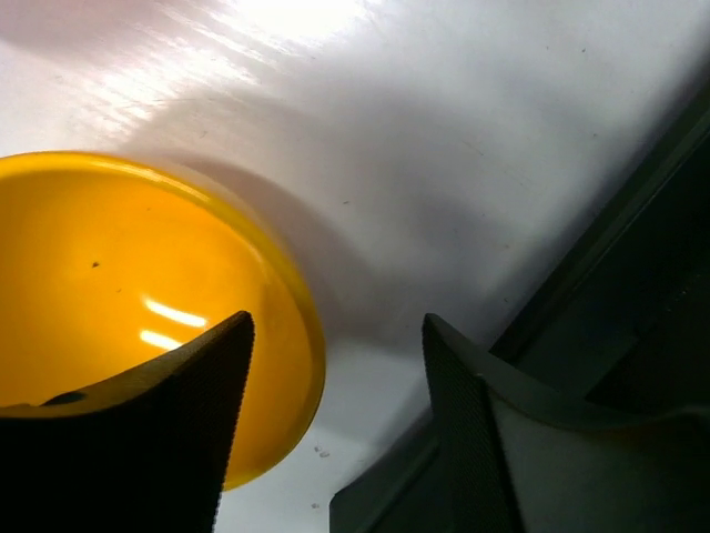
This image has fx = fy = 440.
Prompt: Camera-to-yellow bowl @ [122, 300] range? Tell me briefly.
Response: Its depth is about 15.8 cm.

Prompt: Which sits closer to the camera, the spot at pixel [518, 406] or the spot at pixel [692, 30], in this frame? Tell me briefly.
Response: That's the spot at pixel [518, 406].

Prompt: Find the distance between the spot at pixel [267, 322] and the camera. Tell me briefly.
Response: Its depth is about 15.9 cm.

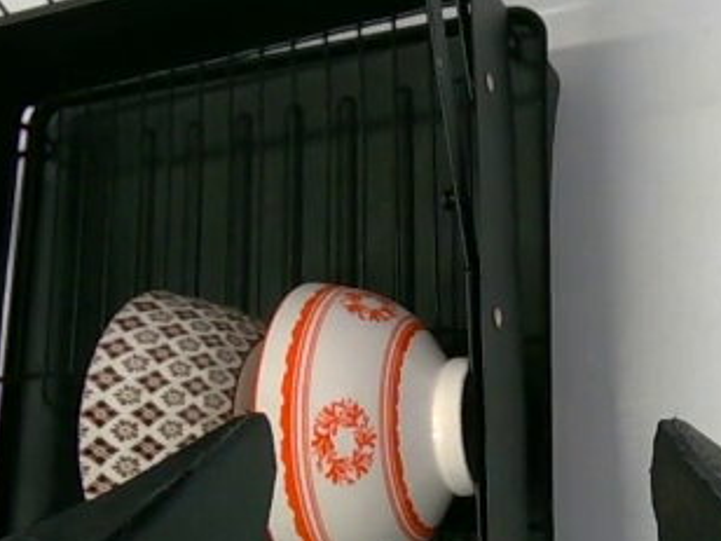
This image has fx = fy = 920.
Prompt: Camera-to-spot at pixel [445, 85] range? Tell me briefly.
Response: Its depth is about 33.6 cm.

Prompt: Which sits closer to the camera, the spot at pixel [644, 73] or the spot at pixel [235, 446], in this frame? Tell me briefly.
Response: That's the spot at pixel [235, 446].

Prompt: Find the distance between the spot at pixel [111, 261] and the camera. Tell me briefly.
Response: Its depth is about 51.2 cm.

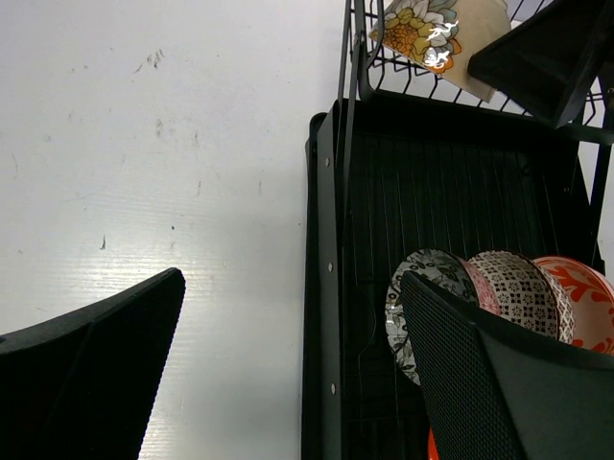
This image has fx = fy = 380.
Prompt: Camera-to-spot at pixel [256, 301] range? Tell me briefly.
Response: Its depth is about 38.2 cm.

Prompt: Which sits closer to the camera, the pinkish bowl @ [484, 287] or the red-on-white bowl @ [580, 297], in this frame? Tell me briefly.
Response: That's the pinkish bowl.

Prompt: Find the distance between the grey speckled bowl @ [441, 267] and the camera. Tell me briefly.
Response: Its depth is about 33.9 cm.

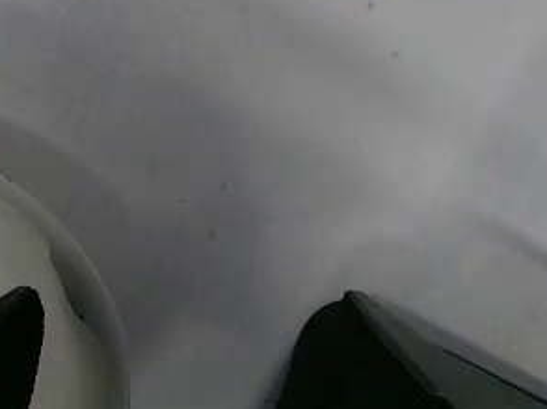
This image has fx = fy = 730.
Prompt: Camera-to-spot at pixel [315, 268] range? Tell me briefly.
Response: Its depth is about 22.2 cm.

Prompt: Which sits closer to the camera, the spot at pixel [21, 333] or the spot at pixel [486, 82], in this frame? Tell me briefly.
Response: That's the spot at pixel [21, 333].

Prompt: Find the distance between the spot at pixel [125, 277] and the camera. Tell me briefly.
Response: Its depth is about 19.9 cm.

